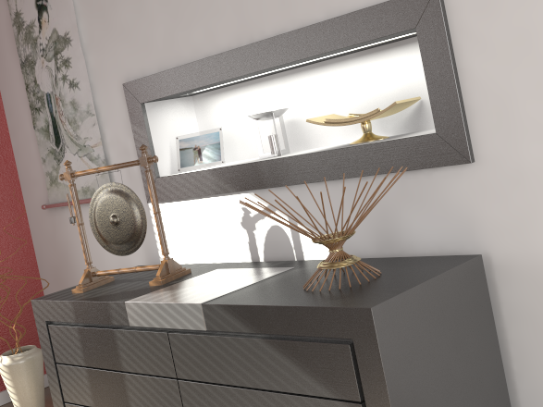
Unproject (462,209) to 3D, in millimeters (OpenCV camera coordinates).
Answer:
(558, 17, 2376)

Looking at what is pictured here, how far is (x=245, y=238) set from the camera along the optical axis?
10.2ft

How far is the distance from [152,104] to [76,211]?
0.56 m

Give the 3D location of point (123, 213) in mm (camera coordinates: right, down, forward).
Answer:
(-540, 34, 3030)

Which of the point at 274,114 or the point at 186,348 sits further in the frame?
the point at 274,114

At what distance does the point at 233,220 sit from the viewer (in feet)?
10.2

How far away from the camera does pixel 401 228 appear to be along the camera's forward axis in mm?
2555

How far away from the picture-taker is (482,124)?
7.44 ft

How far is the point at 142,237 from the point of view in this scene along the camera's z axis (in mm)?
3021

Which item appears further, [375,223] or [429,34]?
[375,223]

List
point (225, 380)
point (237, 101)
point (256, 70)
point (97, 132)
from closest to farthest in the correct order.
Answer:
point (225, 380) < point (256, 70) < point (237, 101) < point (97, 132)

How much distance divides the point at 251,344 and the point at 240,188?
855mm

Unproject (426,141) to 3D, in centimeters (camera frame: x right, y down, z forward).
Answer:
(46, -18, 239)

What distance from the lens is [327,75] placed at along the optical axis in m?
2.97

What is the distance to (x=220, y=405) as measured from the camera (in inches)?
96.9

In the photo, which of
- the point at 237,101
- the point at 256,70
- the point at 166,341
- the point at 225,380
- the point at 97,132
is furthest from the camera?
the point at 97,132

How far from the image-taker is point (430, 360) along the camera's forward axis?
2.09 meters

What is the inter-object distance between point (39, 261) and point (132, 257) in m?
0.85

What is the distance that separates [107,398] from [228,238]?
28.3 inches

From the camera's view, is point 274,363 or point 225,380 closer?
point 274,363

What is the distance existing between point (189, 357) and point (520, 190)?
1.10 metres

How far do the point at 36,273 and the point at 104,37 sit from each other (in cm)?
143

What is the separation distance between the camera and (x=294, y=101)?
311 centimetres
